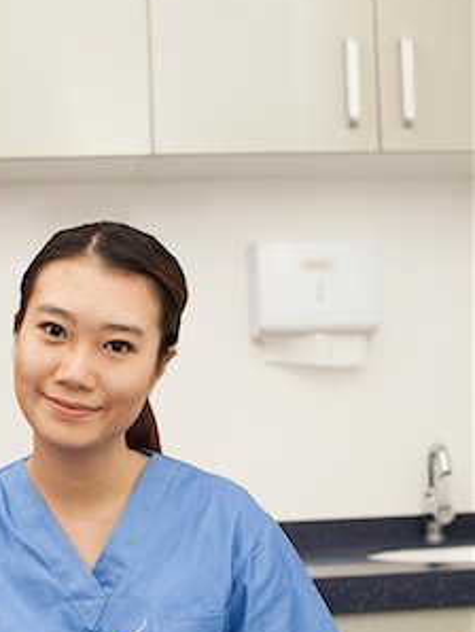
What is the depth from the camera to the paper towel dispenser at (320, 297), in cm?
278.3
